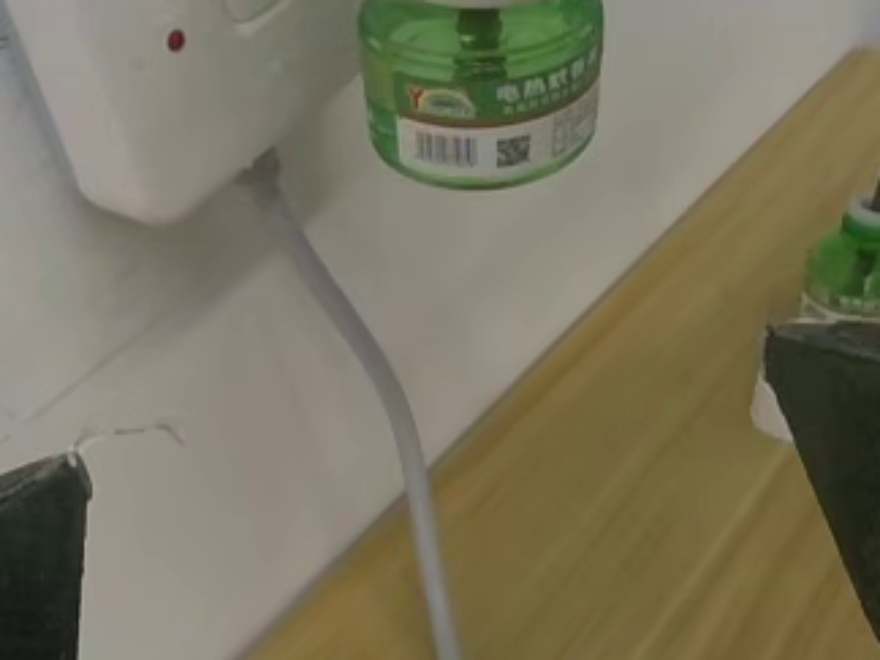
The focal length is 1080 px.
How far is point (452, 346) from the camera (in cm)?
37.7
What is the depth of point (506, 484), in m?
0.376
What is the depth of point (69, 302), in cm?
23.8
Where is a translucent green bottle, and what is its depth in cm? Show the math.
Pixel: (482, 96)
Endpoints: (368, 94), (599, 82)
Size in pixels = sqrt((599 - 368)**2 + (94 - 82)**2) = 231 px
Actual size ~ 4.1 cm
Depth = focal length * actual size / size in pixels = 1080 * 4.1 / 231 = 19.2 cm
